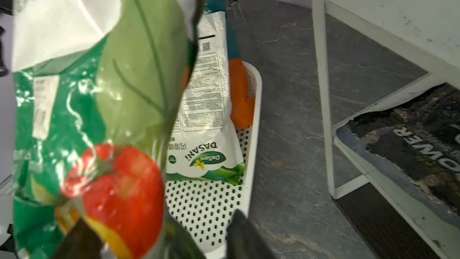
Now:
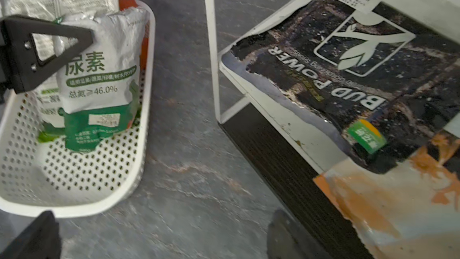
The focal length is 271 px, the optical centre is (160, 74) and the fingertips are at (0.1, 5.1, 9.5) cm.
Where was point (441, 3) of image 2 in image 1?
out of view
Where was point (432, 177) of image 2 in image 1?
out of view
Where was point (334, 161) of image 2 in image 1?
out of view
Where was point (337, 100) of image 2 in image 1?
out of view
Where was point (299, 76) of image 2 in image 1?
[435, 166]
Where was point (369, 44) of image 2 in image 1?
out of view
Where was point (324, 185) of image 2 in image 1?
out of view
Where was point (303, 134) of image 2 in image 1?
[443, 234]
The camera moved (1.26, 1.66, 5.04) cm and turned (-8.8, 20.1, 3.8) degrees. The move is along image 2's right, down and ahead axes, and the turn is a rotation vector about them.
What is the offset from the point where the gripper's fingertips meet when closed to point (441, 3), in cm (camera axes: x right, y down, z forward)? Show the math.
Same point in image 1: out of view, so can't triangulate
Depth ≈ 9.1 cm
Right of the camera ≈ 9.5 cm
Down from the camera ≈ -2.2 cm
Offset = (right, down, depth) − fingertips = (9.5, -2.2, 9.1) − (0.1, 5.1, 9.5) = (9.4, -7.3, -0.4) cm
Between the fingers? no
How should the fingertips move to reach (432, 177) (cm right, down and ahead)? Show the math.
Same point in image 1: out of view, so can't triangulate
Depth ≈ 17.3 cm
Right of the camera ≈ 17.4 cm
Down from the camera ≈ 6.2 cm
Offset = (right, down, depth) − fingertips = (17.4, 6.2, 17.3) − (0.1, 5.1, 9.5) = (17.3, 1.1, 7.8) cm
Between the fingers? no
